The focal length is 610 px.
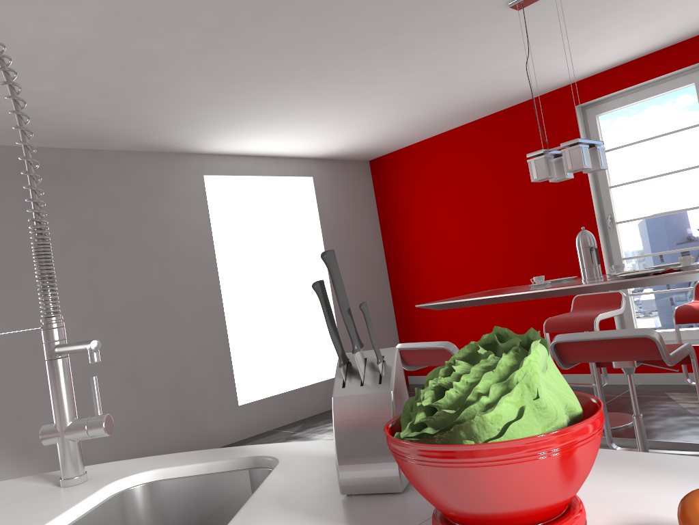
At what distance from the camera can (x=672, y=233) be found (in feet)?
15.9

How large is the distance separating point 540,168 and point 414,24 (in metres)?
1.11

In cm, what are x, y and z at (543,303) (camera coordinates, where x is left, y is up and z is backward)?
(-179, -37, -559)

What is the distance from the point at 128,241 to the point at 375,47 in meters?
2.58

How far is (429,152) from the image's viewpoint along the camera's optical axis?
6383 millimetres

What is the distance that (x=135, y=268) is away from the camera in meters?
4.95

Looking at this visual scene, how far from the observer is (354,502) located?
78 cm

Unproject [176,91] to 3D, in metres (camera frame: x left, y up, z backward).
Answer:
(1.12, 1.10, -3.92)

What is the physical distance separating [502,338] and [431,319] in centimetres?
591

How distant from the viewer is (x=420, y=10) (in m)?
3.32

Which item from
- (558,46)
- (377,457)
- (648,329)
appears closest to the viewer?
(377,457)

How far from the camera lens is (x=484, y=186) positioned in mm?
5934

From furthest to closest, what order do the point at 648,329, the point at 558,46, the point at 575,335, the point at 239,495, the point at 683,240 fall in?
the point at 683,240, the point at 558,46, the point at 575,335, the point at 648,329, the point at 239,495

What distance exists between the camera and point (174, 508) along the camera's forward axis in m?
1.12

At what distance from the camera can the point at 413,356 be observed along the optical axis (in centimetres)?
295

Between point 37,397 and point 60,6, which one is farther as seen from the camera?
point 37,397

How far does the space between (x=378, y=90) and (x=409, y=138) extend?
174cm

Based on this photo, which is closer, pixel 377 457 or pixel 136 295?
pixel 377 457

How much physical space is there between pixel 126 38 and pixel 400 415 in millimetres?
2968

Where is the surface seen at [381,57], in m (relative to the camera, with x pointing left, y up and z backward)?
(-0.21, 1.32, -3.91)

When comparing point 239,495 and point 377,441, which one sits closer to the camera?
point 377,441

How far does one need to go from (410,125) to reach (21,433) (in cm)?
408

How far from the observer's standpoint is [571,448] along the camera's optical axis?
547 millimetres
